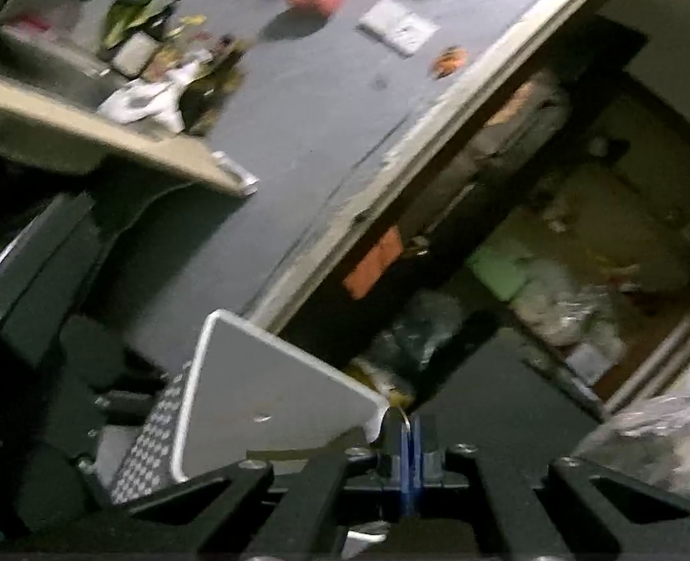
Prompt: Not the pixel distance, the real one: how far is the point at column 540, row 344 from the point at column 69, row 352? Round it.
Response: About 1.99 m

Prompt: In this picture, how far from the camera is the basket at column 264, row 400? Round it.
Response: About 0.25 m

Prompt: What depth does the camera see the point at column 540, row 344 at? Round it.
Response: About 1.93 m

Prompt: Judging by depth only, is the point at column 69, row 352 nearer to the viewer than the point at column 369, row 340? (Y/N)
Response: Y

